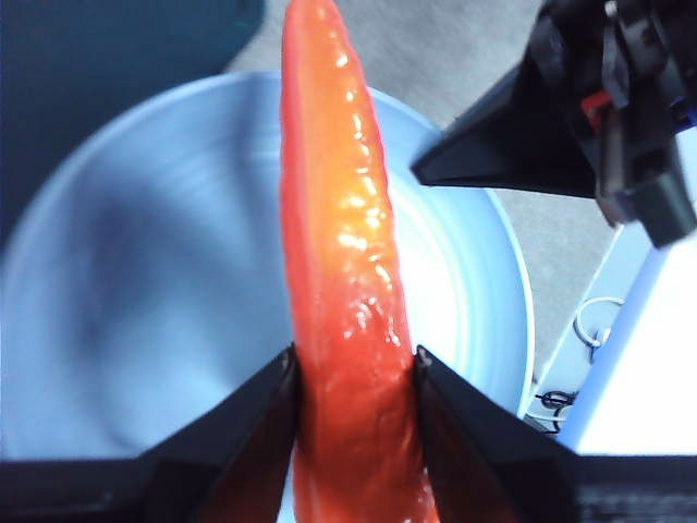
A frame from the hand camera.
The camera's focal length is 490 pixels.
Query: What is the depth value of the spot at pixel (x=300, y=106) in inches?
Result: 5.0
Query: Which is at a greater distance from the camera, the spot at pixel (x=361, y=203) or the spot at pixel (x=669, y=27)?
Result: spot at pixel (x=669, y=27)
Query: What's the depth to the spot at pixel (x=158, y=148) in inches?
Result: 8.0
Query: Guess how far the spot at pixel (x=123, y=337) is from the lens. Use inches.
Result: 7.9
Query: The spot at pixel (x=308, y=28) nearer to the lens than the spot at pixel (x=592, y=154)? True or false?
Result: True.
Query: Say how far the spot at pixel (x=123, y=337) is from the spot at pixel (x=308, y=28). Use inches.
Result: 5.5
